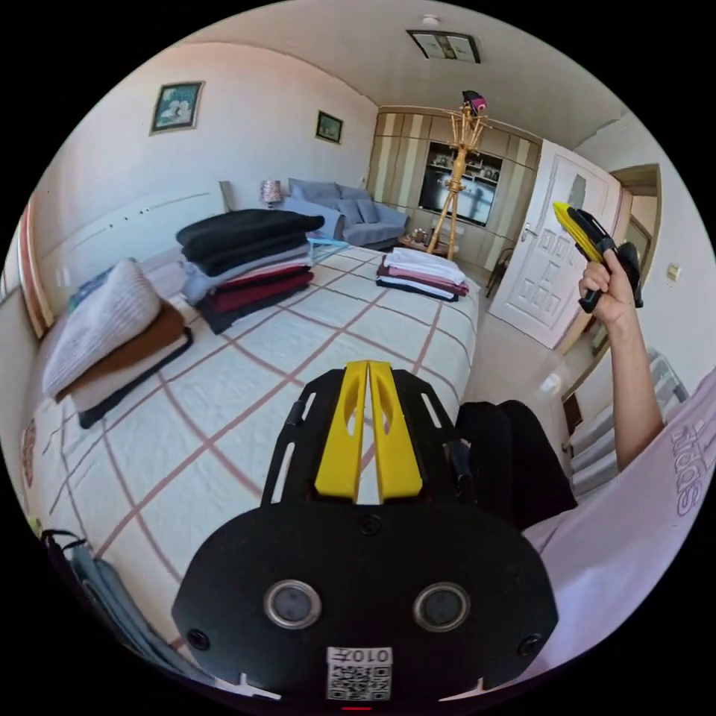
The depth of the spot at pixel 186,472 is 22 cm.
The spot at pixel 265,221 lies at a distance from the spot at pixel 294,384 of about 40 cm.
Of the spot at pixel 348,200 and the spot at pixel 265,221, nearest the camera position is the spot at pixel 265,221.
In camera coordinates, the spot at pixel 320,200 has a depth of 206 cm.
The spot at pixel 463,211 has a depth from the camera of 257 cm.
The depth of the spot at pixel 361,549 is 4 cm.
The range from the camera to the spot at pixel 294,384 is 36 cm.
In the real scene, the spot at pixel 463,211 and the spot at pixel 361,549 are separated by 393 cm, point to point.
